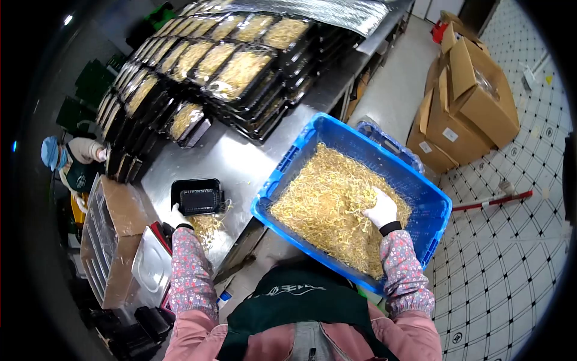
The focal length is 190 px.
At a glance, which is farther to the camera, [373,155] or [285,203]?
[285,203]

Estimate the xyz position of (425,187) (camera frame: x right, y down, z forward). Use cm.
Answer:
(45.6, 3.2, 53.2)

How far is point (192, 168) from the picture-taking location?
2.233ft

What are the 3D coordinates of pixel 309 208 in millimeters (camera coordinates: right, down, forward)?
(49, 103, 629)

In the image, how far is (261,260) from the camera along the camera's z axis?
4.461 feet

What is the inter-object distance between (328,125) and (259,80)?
11.18 inches

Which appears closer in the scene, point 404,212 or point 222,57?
point 222,57

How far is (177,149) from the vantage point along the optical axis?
72.2cm

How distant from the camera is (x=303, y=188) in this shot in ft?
2.184

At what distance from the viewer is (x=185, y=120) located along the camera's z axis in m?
0.595

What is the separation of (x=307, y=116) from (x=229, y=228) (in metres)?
0.505

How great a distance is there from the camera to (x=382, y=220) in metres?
0.458

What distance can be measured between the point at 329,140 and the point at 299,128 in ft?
0.453

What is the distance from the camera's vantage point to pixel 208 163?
677 millimetres

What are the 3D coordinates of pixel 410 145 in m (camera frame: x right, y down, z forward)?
(1.000, -0.284, 1.367)

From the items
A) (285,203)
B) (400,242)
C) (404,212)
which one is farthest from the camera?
(404,212)

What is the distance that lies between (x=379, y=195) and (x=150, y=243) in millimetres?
825

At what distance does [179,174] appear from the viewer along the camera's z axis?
27.04 inches

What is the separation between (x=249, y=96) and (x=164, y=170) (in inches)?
23.60

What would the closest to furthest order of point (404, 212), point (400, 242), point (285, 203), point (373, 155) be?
point (400, 242) < point (373, 155) < point (285, 203) < point (404, 212)

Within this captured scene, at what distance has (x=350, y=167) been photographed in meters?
0.707

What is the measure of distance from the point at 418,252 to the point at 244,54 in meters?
0.806

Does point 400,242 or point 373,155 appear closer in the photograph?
point 400,242
